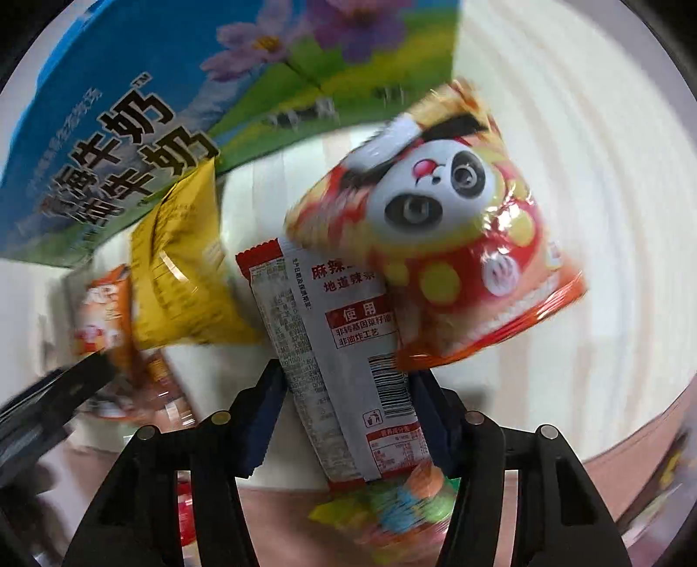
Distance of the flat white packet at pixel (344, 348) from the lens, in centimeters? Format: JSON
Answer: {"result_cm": 10.3}
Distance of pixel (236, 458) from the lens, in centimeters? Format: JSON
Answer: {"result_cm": 6.0}
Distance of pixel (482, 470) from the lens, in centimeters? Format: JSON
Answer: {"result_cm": 4.9}
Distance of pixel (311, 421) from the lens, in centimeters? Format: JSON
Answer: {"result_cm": 10.8}
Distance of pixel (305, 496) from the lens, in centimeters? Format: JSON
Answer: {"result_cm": 12.4}
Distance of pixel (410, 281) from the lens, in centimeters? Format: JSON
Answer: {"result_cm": 7.1}
